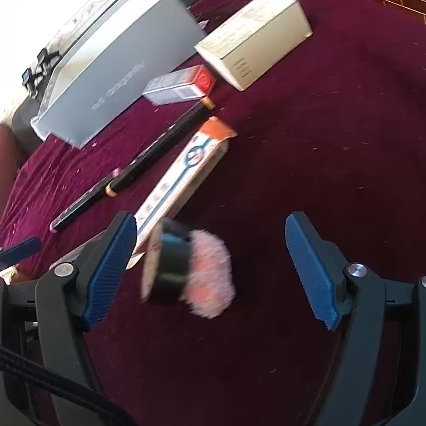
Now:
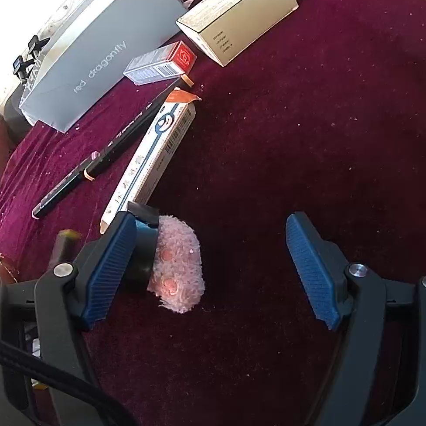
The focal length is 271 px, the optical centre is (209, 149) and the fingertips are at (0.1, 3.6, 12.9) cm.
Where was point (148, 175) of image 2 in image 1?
[177, 194]
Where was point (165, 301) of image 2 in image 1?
[196, 307]
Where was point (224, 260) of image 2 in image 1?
[250, 268]
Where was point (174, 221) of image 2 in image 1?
[206, 235]
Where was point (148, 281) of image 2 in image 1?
[181, 290]
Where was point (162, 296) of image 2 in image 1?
[194, 303]
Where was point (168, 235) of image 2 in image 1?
[201, 247]
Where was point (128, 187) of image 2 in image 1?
[157, 205]
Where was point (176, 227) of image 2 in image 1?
[208, 240]
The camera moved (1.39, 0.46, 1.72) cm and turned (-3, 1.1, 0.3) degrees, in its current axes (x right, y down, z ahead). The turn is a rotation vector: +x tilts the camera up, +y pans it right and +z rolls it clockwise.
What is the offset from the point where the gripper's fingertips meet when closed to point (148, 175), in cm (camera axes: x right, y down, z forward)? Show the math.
Same point in image 1: (177, 194)
Lens distortion: small
Without the rotation = (177, 194) rotated by (3, -1.1, -0.3) degrees = (172, 180)
Shift in x = 172 − 148 = 24 px
Pixels from centre = 172 − 209 = -37 px
Depth = (focal length × move right − pixels from centre × move ahead) / shift = (271 × 1.39 − (-37) × 1.72) / 24 = (376.69 − (-63.64)) / 24 = 440.33 / 24 = 18.3 cm
Right of the camera = (x − centre x) × depth / focal length = (148 − 209) × 18.3 / 271 = -4.1 cm
Down from the camera = (y − centre y) × depth / focal length = (175 − 149) × 18.3 / 271 = 1.8 cm
From the fingertips = (right, down, depth) − fingertips = (-4.1, 1.8, 18.3) − (0.1, 3.6, 12.9) = (-4.2, -1.8, 5.4) cm
Between the fingers? no
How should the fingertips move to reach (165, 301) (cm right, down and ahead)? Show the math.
Same point in image 1: (196, 307)
Lens distortion: too large to triangulate
Depth ≈ 12.0 cm
Right of the camera ≈ -2.3 cm
Down from the camera ≈ 7.7 cm
From the fingertips = (right, down, depth) − fingertips = (-2.3, 7.7, 12.0) − (0.1, 3.6, 12.9) = (-2.4, 4.1, -0.9) cm
Between the fingers? no
